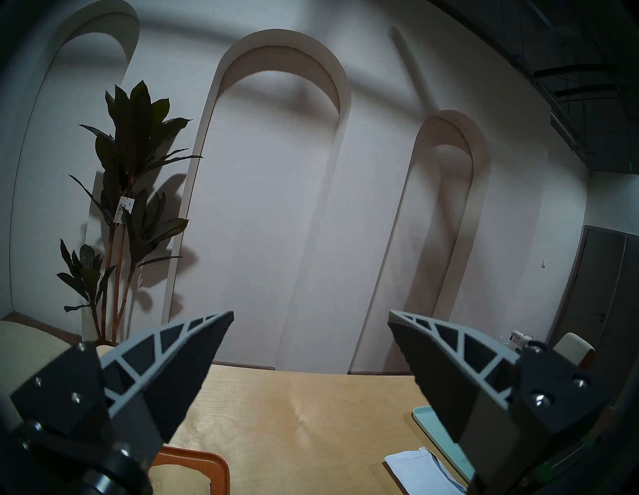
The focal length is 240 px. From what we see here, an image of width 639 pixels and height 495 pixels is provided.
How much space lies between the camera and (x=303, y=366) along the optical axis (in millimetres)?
1641

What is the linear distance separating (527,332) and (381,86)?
3.332 m

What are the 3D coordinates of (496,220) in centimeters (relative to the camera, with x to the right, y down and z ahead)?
(155.3, -22.0, 192.0)

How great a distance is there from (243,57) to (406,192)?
147.0 cm

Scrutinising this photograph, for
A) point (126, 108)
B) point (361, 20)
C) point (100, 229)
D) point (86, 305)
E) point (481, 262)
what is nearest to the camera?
point (126, 108)

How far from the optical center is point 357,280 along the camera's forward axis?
163.4 centimetres

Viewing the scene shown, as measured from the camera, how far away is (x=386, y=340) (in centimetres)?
203.5

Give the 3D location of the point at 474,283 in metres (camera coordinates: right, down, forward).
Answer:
(1.353, 0.317, 1.948)

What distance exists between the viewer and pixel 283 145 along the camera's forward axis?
152.0 centimetres

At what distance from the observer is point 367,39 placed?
4.413 ft

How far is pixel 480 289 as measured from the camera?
6.511ft

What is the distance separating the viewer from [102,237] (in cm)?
115.6

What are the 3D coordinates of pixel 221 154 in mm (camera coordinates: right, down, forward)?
(-571, -557, 1430)

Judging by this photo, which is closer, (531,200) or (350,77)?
(350,77)

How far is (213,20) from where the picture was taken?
3.568ft

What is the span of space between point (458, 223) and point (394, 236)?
676 millimetres

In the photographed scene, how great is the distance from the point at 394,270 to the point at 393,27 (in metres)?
1.747

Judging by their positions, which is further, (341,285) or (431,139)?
(431,139)

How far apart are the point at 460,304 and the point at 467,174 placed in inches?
44.41

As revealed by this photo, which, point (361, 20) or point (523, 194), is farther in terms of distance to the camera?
point (523, 194)

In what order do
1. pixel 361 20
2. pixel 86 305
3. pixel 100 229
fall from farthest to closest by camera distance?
pixel 361 20 → pixel 100 229 → pixel 86 305

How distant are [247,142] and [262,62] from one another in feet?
1.701

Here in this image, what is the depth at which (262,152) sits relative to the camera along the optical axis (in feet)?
4.898
